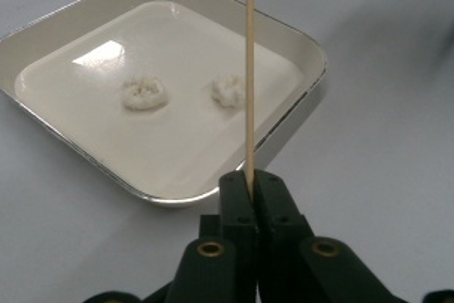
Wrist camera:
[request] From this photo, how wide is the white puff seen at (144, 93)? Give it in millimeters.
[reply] 23 mm wide.
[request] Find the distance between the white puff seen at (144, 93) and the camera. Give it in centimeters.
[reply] The white puff seen at (144, 93) sits about 17.2 cm away.
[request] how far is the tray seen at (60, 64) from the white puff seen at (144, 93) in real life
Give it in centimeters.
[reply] Around 6.3 cm.
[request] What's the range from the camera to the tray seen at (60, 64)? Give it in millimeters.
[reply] It's 193 mm away.
